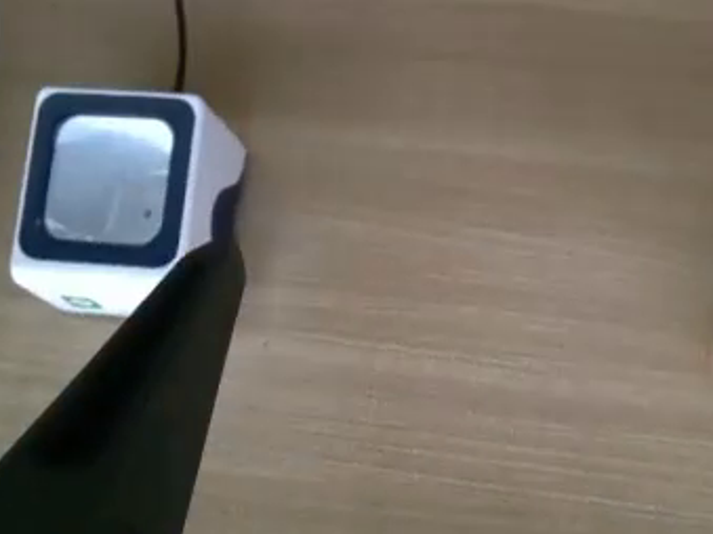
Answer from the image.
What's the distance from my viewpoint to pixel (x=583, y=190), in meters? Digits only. 0.405
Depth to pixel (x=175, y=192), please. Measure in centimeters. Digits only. 37.5
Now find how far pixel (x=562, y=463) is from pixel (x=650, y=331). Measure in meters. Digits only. 0.092
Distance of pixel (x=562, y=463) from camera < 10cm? No
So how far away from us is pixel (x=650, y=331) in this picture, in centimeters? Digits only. 37.3
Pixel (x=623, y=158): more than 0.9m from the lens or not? No
